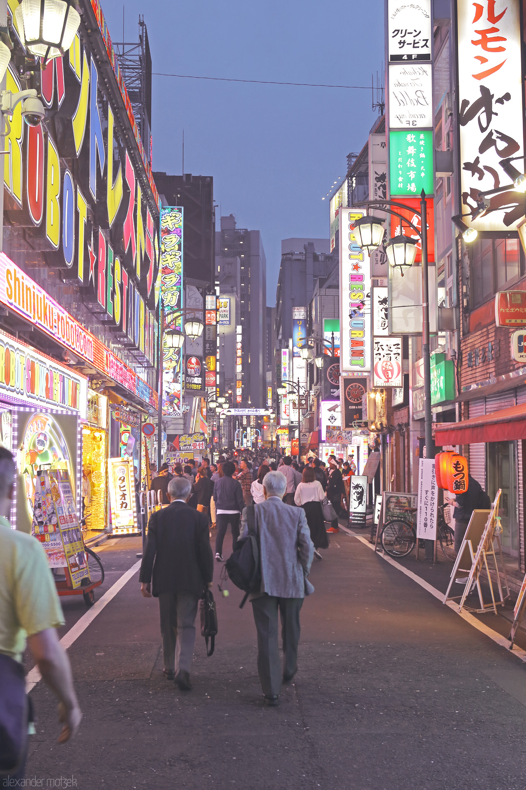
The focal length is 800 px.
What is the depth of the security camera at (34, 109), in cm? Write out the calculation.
Opposite edges: (33, 96), (33, 126)
Actual size ≈ 33.8 cm
Size in pixels = 126 - 96 = 30 px
Distance = focal length × actual size / size in pixels = 800 × 33.8 / 30 = 901.3 cm
